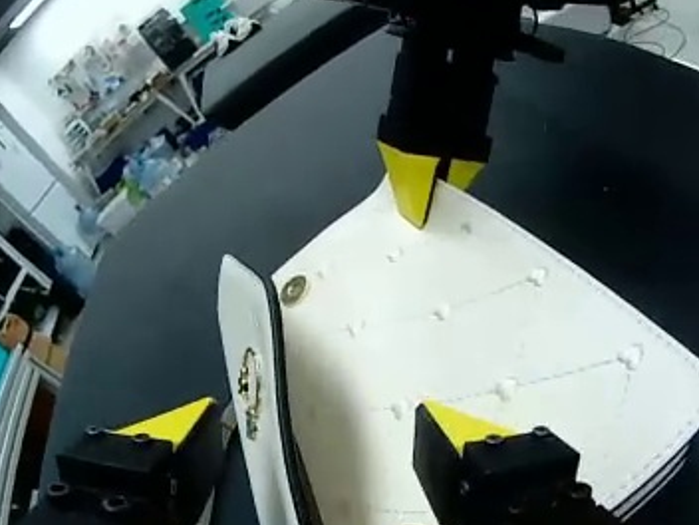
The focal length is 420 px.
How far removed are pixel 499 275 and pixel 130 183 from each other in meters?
4.201

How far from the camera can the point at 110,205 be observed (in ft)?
12.153

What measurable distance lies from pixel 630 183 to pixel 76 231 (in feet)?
14.918

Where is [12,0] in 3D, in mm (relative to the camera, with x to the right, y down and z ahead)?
(-3541, -2838, 2737)

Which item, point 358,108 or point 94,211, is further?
point 94,211

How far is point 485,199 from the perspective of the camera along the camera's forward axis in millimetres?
259

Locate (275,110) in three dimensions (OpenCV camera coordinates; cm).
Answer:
(-11.6, -24.3, 63.3)

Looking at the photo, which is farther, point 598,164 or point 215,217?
point 215,217

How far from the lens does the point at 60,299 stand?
307.2cm

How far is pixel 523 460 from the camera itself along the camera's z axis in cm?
7.4

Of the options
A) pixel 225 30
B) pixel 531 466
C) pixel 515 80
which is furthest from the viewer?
pixel 225 30

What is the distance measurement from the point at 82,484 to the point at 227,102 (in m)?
1.054

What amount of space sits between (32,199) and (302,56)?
3.678m

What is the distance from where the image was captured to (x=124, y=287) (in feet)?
1.658

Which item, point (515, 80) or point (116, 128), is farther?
point (116, 128)

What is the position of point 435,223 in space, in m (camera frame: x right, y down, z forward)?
(0.041, -0.018, 0.196)

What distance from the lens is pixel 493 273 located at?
0.164 meters

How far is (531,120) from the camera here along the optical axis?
283 mm

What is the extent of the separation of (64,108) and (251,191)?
502.4 centimetres

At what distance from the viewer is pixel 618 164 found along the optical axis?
213 mm

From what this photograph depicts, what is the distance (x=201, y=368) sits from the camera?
0.299 m

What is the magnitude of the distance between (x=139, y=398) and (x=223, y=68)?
1423 mm

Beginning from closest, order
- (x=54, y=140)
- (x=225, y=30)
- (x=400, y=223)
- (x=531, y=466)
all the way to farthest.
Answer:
1. (x=531, y=466)
2. (x=400, y=223)
3. (x=225, y=30)
4. (x=54, y=140)
